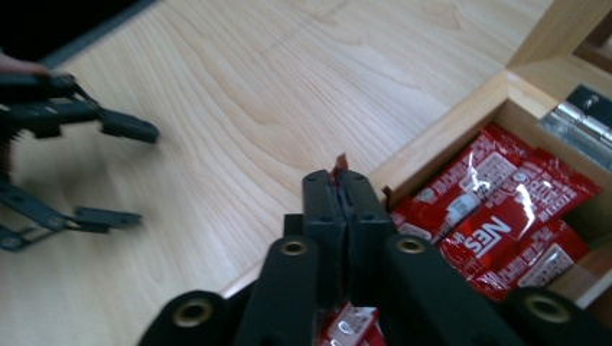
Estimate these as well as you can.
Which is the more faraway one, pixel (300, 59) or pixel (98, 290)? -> pixel (300, 59)
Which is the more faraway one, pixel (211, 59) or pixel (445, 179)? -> pixel (211, 59)
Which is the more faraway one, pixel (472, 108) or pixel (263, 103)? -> pixel (263, 103)
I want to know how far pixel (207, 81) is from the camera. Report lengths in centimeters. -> 27.6
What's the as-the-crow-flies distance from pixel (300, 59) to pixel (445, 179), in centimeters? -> 17.0
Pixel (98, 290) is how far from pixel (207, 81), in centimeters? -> 18.2
